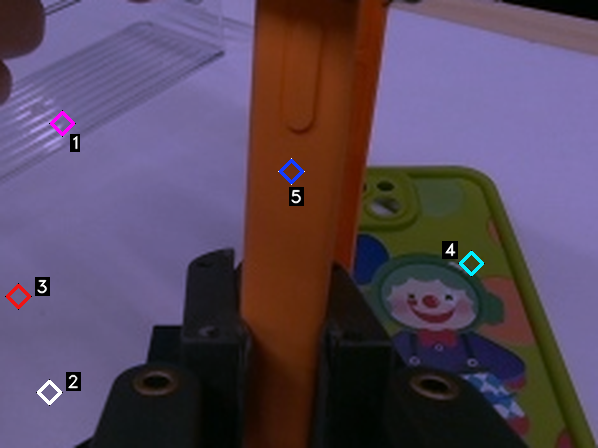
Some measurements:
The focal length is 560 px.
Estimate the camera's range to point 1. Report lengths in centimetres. 32.1 centimetres.
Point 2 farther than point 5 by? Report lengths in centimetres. 11.6 centimetres.
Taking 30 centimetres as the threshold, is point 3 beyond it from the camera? No.
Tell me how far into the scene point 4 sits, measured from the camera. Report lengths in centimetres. 22.1 centimetres.
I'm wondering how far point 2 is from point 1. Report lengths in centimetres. 18.9 centimetres.
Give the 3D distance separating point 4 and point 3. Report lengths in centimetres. 18.4 centimetres.
